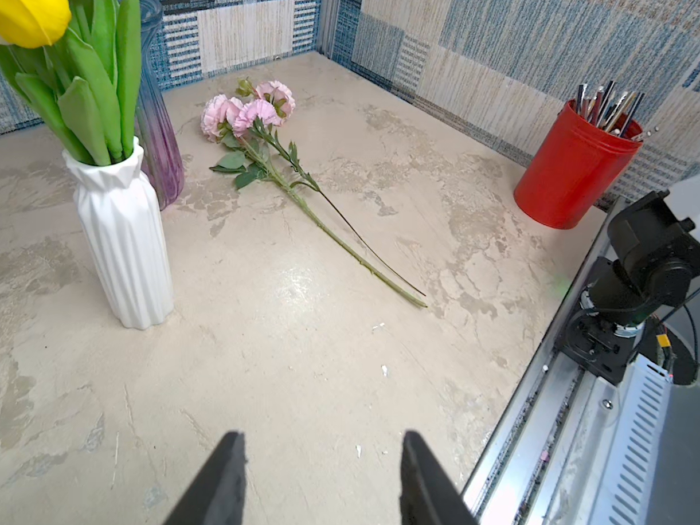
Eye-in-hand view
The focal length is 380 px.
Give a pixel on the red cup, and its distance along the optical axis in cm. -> (574, 168), 56.1 centimeters
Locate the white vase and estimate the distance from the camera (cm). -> (124, 250), 30.0 centimeters
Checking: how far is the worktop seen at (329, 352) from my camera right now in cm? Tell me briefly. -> It's 40.9 centimeters away.
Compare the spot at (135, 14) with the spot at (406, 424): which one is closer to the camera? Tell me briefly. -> The spot at (135, 14) is closer to the camera.
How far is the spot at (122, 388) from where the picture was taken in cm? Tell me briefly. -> I'd estimate 34.3 centimeters.
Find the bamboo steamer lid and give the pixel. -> I don't see the bamboo steamer lid anywhere in the frame.
